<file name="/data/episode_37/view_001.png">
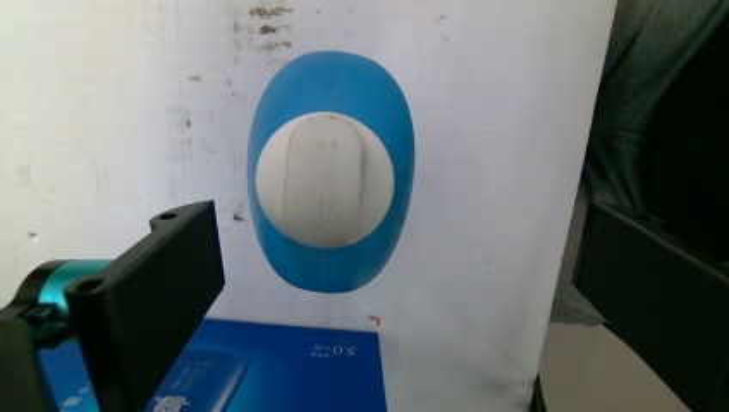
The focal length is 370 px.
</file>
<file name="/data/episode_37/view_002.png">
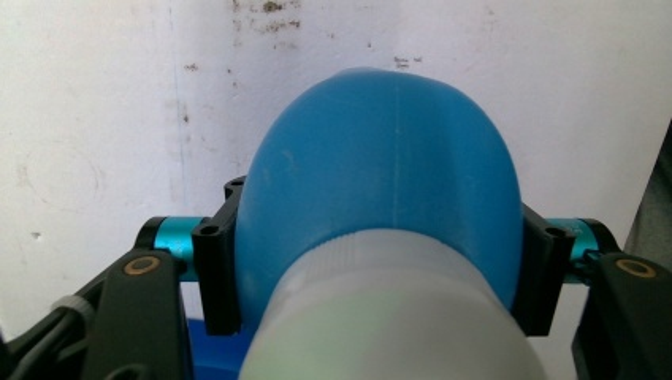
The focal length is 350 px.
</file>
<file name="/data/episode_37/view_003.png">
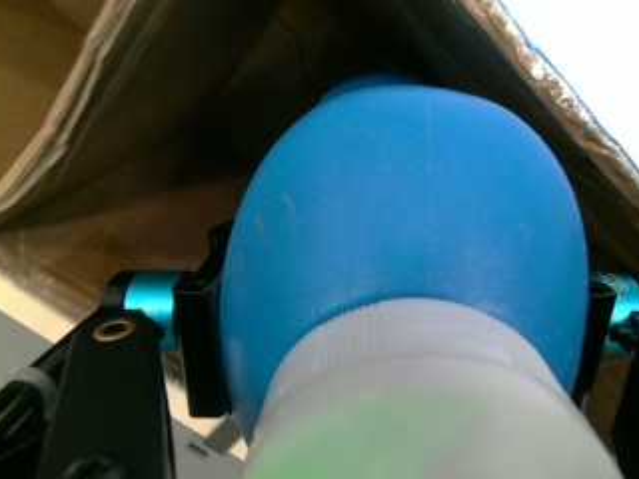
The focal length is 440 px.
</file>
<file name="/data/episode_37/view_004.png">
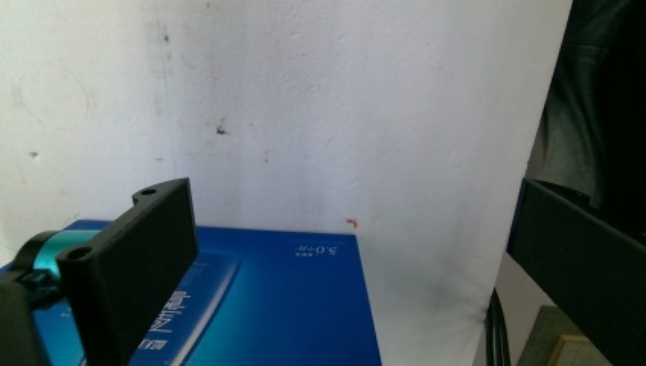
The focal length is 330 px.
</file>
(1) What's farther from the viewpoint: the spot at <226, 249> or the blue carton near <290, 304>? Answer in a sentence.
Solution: It's the spot at <226, 249>.
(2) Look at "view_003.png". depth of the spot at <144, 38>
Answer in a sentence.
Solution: The spot at <144, 38> sits about 9.2 centimetres away.
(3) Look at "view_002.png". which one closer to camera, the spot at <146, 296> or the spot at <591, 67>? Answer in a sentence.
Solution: The spot at <146, 296> is nearer.
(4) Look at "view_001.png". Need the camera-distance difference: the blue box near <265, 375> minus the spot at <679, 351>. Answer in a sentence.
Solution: The blue box near <265, 375> sits 17.3 centimetres further back.
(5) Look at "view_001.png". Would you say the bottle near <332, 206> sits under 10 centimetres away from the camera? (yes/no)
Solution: Yes
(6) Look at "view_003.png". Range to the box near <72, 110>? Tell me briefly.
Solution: Around 7.8 centimetres.
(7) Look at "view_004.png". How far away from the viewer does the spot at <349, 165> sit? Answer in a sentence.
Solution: It's 27.7 centimetres away.
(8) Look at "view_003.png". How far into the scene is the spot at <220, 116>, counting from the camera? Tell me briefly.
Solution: Looks like 23.6 centimetres.
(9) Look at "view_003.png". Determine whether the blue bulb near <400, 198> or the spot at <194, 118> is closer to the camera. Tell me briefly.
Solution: Going with the blue bulb near <400, 198>.
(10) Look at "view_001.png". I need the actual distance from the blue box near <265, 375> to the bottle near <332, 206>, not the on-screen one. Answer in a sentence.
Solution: I'd say 20.3 centimetres.
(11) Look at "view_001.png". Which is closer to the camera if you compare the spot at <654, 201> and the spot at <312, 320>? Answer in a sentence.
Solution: I'd say the spot at <312, 320>.
